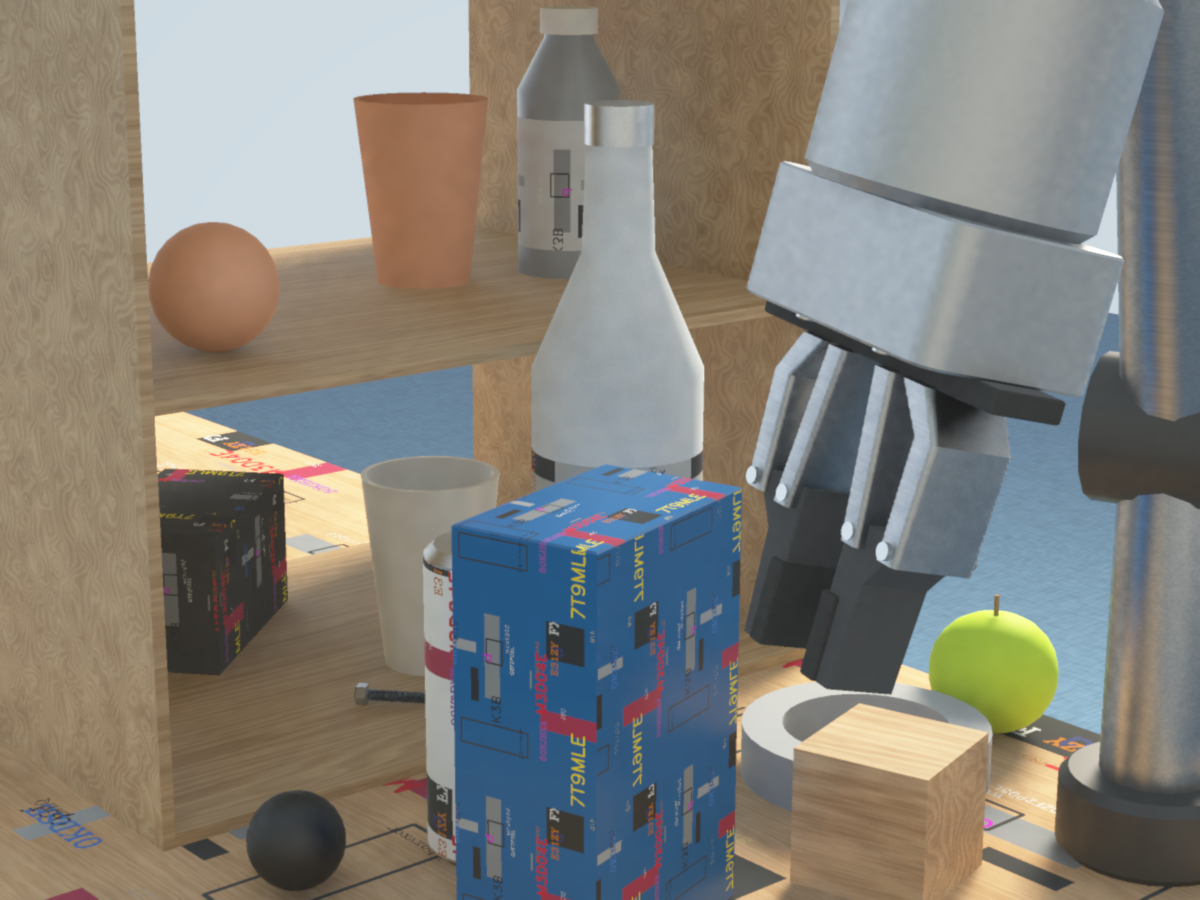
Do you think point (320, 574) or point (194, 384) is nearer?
point (194, 384)

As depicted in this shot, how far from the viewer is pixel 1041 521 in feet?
13.701

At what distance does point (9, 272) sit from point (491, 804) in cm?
33.0

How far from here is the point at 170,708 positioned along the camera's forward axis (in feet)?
3.412

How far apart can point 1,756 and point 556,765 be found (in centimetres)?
35.1

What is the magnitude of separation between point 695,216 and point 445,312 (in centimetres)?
17.7

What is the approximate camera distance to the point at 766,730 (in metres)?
0.967

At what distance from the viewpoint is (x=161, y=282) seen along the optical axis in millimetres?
922

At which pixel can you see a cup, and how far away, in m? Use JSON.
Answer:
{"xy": [422, 183], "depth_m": 1.081}

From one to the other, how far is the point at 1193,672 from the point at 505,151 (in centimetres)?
56.8

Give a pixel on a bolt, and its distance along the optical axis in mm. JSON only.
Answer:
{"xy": [385, 695], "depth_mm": 1043}

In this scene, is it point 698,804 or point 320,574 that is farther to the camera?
point 320,574

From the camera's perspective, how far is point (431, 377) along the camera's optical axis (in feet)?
17.671

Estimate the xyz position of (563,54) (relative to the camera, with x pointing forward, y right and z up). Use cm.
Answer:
(111.0, -1.9, 20.4)

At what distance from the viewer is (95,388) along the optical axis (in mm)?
880

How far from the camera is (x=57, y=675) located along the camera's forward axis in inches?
37.59

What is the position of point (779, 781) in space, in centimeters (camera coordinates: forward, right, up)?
(94.2, 7.9, -14.5)

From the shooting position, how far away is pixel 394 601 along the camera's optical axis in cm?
107.5

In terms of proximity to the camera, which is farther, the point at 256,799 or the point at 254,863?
the point at 256,799
